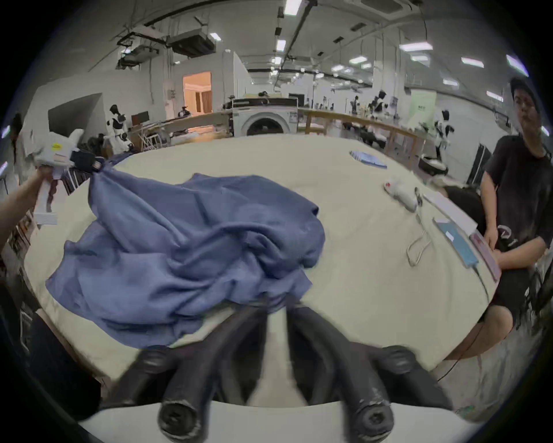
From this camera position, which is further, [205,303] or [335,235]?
[335,235]

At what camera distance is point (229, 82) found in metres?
4.297

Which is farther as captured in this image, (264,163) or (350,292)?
(264,163)

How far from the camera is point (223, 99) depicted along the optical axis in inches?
183.83

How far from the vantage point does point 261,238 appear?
0.180 m

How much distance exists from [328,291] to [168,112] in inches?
268.91

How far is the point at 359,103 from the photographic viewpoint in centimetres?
466.6

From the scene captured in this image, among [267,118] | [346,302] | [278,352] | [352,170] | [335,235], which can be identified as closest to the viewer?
[278,352]

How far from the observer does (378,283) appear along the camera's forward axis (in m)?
0.179

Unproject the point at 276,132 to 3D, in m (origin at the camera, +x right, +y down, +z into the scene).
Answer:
(0.001, -0.847, 1.408)

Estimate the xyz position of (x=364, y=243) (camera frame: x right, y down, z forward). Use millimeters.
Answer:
(139, 35, 235)

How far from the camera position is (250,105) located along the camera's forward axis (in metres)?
1.194

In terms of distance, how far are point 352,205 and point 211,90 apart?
22.038ft

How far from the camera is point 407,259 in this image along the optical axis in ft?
0.673

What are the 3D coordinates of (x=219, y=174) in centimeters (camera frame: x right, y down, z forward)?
(-16.0, -13.2, 43.4)

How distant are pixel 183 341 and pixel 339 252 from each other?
23.0cm

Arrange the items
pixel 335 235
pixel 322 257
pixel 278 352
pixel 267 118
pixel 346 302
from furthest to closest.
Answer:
pixel 267 118 → pixel 335 235 → pixel 322 257 → pixel 346 302 → pixel 278 352

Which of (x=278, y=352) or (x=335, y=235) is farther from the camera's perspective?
(x=335, y=235)

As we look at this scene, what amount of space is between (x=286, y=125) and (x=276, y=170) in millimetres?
1164

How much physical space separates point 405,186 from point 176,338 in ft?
1.845

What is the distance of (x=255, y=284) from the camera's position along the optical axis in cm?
13.2

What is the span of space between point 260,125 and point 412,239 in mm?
1496

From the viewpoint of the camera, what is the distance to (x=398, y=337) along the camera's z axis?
120 mm
